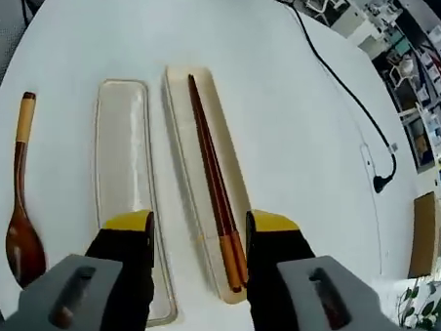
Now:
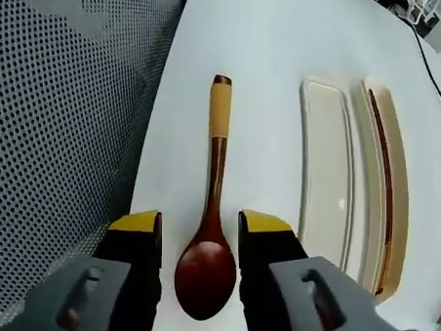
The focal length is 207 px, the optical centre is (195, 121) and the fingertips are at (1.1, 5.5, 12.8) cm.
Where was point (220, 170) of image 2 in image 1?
[19, 168]
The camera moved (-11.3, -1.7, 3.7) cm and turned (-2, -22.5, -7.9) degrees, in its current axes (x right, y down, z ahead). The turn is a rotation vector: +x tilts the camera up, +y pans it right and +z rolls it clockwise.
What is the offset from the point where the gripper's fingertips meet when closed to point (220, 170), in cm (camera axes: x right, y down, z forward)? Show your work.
Match in image 1: (19, 168)
Lens distortion: too large to triangulate
Depth ≈ 14.0 cm
Right of the camera = (x − centre x) × depth ÷ focal length = (220 − 195) × 14.0 ÷ 207 = 1.7 cm
Down from the camera = (y − centre y) × depth ÷ focal length = (170 − 121) × 14.0 ÷ 207 = 3.3 cm
Offset = (right, down, depth) − fingertips = (1.7, 3.3, 14.0) − (1.1, 5.5, 12.8) = (0.6, -2.2, 1.2) cm
Between the fingers? no
